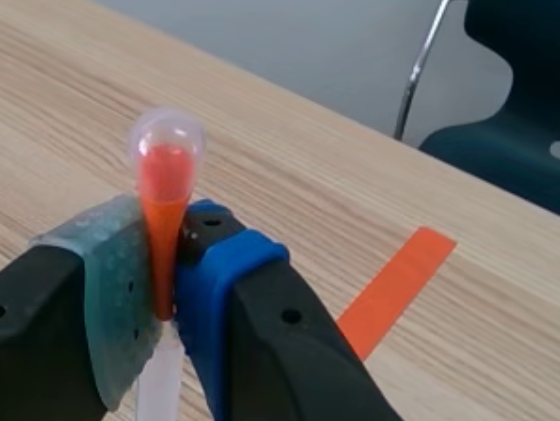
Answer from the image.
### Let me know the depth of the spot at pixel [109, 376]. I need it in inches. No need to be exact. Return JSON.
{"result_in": 4}

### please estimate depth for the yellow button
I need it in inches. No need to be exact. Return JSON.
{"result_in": null}

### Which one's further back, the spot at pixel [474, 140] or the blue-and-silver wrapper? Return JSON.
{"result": null}

